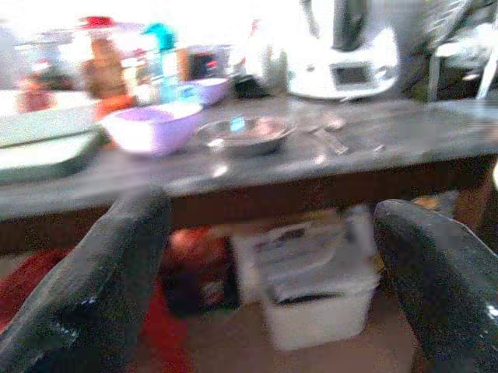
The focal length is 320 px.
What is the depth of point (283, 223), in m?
1.018
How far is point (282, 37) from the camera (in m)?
0.970
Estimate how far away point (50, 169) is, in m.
0.450
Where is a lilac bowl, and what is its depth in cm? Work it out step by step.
Pixel: (158, 130)
Endpoints: (110, 136), (198, 125)
Size in pixels = sqrt((198 - 110)**2 + (136 - 125)**2) = 89 px
Actual size ~ 13.6 cm
Distance from the camera = focal length * actual size / size in pixels = 320 * 13.6 / 89 = 48.9 cm
